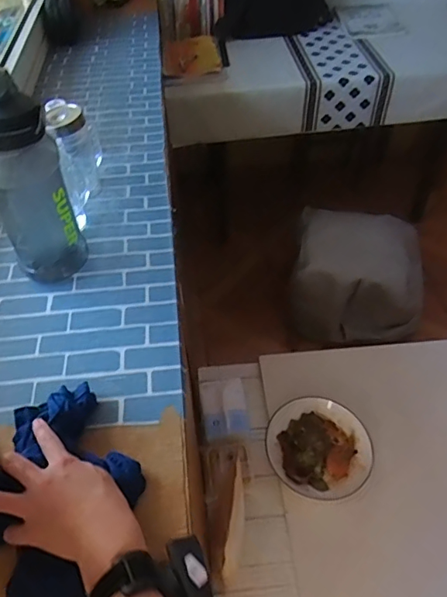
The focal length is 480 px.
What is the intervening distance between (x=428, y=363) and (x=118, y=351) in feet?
2.504

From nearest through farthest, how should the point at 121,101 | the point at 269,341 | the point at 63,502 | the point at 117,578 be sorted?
1. the point at 117,578
2. the point at 63,502
3. the point at 121,101
4. the point at 269,341

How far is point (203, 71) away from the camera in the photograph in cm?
147.9

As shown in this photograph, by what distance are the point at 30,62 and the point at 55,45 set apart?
7.61 inches

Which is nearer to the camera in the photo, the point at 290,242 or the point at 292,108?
the point at 292,108

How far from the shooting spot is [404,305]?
161.9 centimetres

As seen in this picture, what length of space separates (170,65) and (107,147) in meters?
0.709

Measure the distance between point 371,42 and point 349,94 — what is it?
0.863 ft

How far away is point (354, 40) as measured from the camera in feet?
5.120

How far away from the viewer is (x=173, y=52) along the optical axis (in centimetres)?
150.9

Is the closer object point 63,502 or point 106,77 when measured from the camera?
point 63,502

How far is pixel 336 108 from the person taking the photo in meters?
1.501

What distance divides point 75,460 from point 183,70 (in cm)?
133.4

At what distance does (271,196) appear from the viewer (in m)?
1.820

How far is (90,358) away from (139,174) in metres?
0.410

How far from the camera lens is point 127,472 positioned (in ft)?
1.731

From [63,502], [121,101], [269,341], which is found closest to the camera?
[63,502]

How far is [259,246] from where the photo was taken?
1995mm

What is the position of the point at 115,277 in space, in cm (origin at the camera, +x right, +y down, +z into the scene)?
(-16.8, -3.2, 73.6)

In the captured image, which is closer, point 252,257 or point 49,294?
point 49,294

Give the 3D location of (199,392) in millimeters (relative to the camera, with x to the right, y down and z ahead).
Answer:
(-53, 204, 1061)

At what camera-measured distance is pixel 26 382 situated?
0.621 metres

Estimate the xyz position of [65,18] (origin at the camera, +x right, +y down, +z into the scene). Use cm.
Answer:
(-42.6, -75.5, 122.9)
